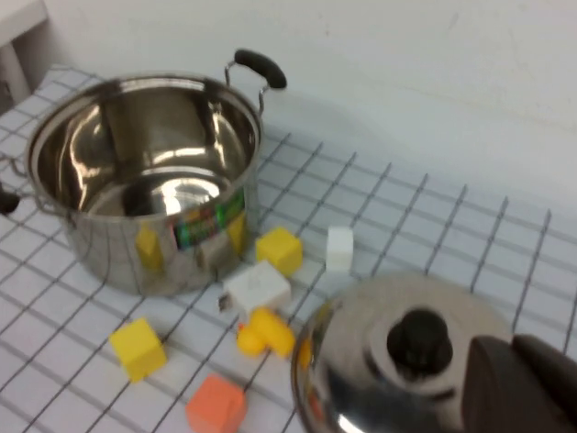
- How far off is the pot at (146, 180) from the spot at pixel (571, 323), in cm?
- 48cm or so.
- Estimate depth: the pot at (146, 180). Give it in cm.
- Approximately 66cm.
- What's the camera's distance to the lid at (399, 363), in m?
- The camera is 0.46m from the lid at (399, 363).
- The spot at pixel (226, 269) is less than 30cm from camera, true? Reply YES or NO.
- NO
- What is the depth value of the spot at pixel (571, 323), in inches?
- Looks like 22in.
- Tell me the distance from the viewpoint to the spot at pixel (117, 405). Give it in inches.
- Maybe 19in.
